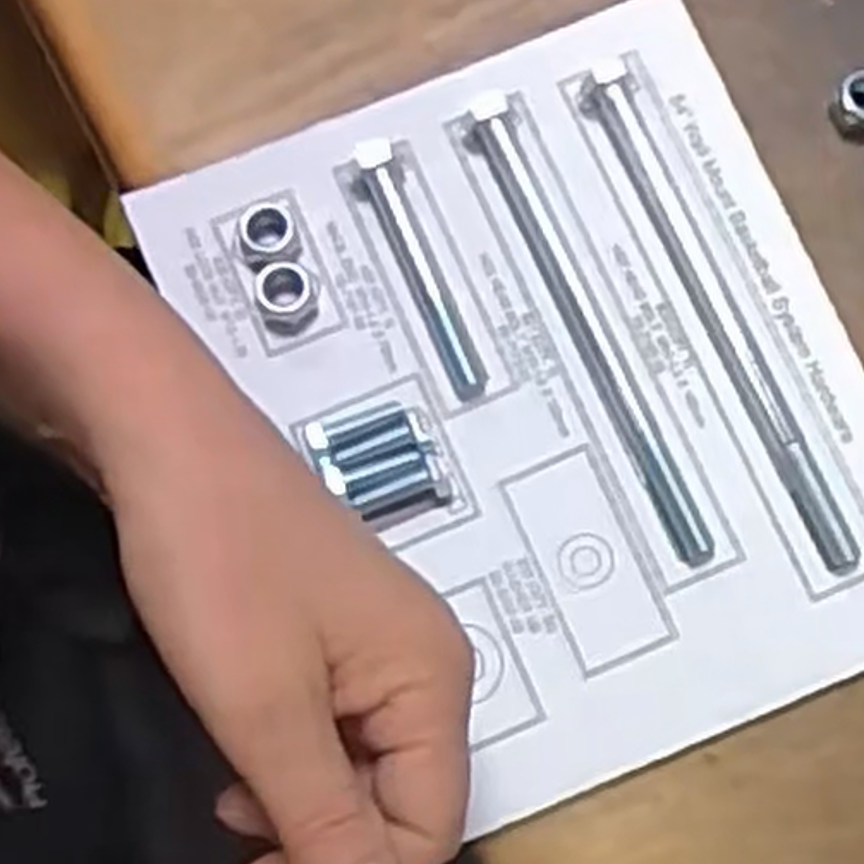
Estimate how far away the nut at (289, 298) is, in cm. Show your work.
Edges: (285, 261), (285, 334)
Actual span ≈ 2.3 cm
Span in the image = 334 - 261 = 73 px
Focal length ≈ 1330 px
Depth = focal length × actual span / span in the image = 1330 × 2.3 / 73 = 41.9 cm
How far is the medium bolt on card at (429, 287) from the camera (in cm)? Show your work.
Edges: (361, 143), (478, 398)
Actual span ≈ 8.6 cm
Span in the image = √((478 - 361)² + (398 - 143)²) = 281 px
Depth = focal length × actual span / span in the image = 1330 × 8.6 / 281 = 40.7 cm
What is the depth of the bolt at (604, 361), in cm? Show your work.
Edges: (476, 104), (697, 568)
Actual span ≈ 15.7 cm
Span in the image = √((697 - 476)² + (568 - 104)²) = 514 px
Depth = focal length × actual span / span in the image = 1330 × 15.7 / 514 = 40.6 cm
